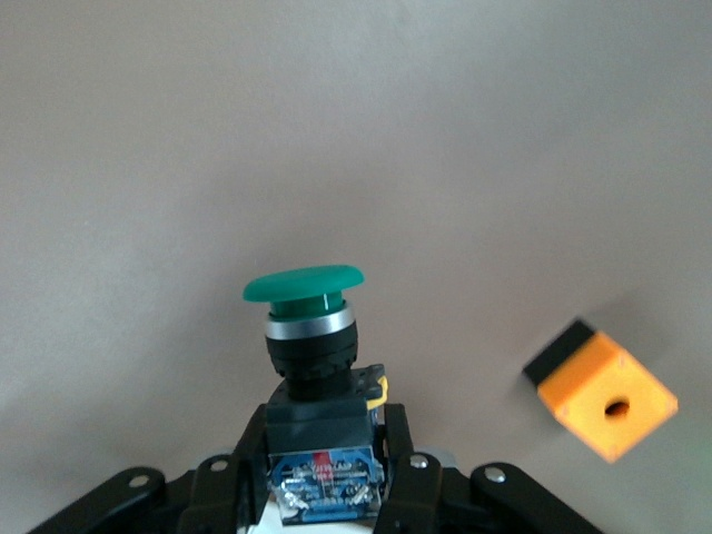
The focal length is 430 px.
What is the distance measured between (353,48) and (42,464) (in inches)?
17.80

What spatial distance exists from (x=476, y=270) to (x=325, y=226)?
132 millimetres

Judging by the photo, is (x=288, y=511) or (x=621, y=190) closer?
(x=288, y=511)

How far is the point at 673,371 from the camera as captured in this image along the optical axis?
41.4 centimetres

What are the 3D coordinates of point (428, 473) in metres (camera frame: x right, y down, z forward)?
(0.018, 0.053, 0.110)

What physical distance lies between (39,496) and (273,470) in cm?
41.7

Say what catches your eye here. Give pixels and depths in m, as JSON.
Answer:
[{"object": "button", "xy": [312, 325], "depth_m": 0.134}]

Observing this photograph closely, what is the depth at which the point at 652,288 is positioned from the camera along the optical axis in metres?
0.38

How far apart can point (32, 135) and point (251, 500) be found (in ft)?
1.03

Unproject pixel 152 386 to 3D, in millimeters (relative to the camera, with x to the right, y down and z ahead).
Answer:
(-181, 104, 377)

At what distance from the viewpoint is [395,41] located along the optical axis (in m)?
0.30

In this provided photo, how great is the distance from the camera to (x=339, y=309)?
13.9 centimetres

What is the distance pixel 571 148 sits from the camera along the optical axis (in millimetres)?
333

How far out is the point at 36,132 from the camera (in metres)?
0.30

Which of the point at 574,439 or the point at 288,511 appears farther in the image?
the point at 574,439

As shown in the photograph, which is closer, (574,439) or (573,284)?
(573,284)

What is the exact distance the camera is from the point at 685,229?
364 millimetres

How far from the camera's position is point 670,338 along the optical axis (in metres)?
0.40
